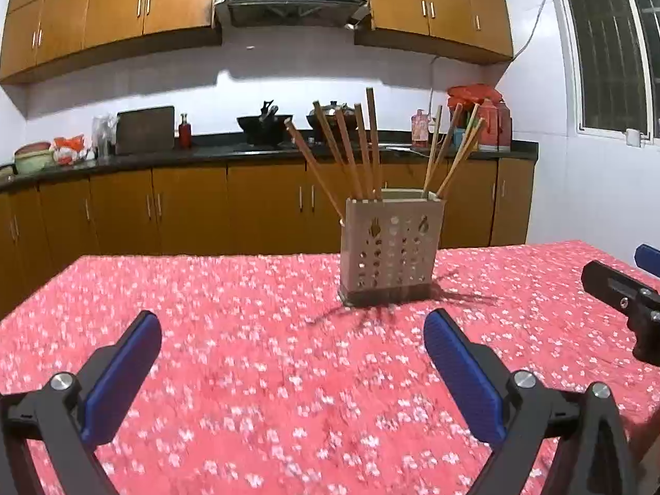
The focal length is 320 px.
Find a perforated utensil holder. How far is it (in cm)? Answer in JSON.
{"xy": [391, 236], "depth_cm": 38.4}
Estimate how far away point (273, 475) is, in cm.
17.4
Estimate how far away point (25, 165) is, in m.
1.529
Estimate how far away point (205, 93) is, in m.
1.883
